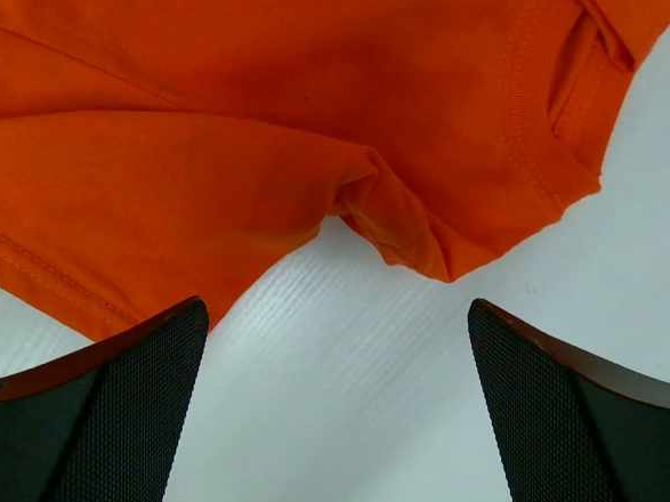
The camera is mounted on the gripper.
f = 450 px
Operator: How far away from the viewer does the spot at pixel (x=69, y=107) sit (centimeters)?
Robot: I'd say 16.3 cm.
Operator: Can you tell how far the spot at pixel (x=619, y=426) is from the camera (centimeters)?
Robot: The camera is 6.8 cm from the spot at pixel (x=619, y=426).
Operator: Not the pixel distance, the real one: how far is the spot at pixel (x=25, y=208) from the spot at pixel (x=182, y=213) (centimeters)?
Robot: Approximately 6.0 cm.
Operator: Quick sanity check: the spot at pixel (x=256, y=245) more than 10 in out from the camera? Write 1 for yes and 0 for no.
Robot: 0
